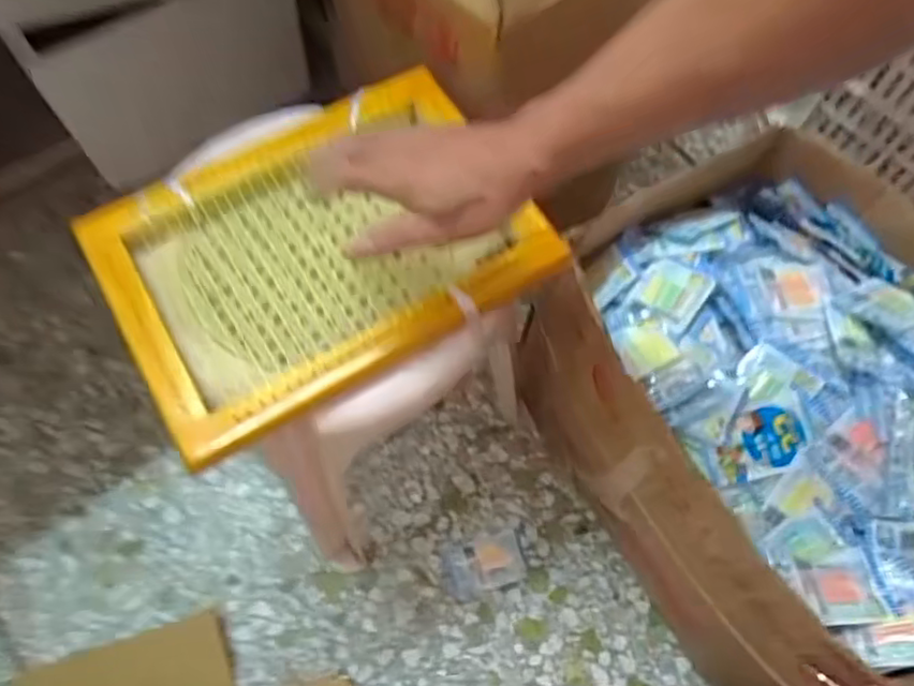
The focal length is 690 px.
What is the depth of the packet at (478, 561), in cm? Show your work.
Opposite edges: (444, 578), (522, 551)
Actual size ≈ 11.1 cm
Size in pixels = √((522 - 444)² + (578 - 551)²) = 83 px
Depth = focal length × actual size / size in pixels = 690 × 11.1 / 83 = 92.3 cm
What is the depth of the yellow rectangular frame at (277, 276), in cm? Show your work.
Opposite edges: (154, 399), (539, 207)
Actual size ≈ 37.3 cm
Size in pixels = √((539 - 154)² + (399 - 207)²) = 430 px
Depth = focal length × actual size / size in pixels = 690 × 37.3 / 430 = 59.9 cm
